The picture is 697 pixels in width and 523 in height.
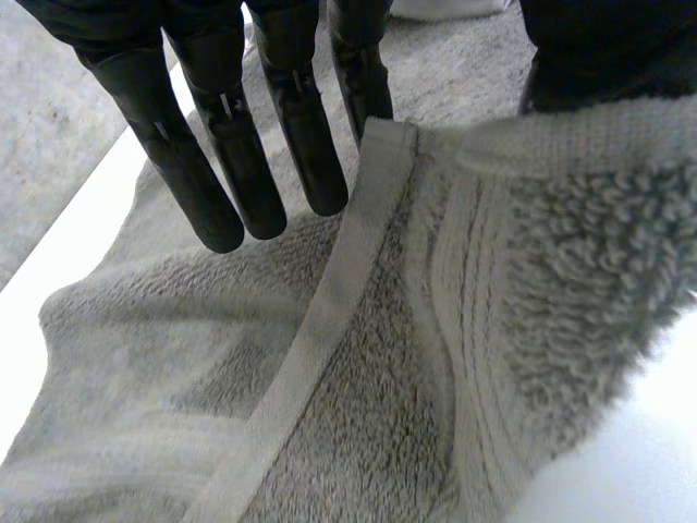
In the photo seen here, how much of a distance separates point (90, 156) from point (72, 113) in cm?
6.1

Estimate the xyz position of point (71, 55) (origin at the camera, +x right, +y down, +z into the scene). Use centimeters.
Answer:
(-39.6, -29.9, 60.2)

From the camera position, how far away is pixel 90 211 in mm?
503

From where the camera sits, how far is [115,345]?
24.1 centimetres

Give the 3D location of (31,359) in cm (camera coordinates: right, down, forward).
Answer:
(-25.8, 7.6, 34.3)

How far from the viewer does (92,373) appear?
0.243m

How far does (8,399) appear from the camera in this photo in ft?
1.063

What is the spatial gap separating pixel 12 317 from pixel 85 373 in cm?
26.8

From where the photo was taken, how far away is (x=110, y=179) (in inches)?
21.22

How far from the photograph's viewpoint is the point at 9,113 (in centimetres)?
54.1

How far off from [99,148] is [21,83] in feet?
0.375

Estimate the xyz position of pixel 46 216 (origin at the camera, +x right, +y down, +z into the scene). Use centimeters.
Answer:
(-40.5, -6.5, 56.6)

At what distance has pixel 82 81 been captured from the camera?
0.612m

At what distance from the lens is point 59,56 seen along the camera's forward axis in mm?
591

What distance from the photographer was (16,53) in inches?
21.72

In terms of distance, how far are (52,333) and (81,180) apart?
0.413 meters
